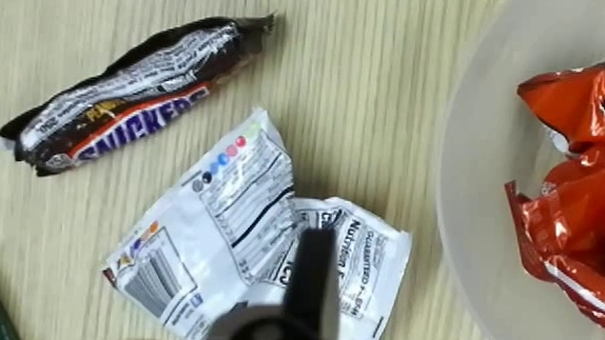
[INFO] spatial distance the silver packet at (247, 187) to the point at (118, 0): 116 millimetres.
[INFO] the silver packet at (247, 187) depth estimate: 356 millimetres.
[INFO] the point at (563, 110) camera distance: 311 millimetres.
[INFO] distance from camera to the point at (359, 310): 355 millimetres.
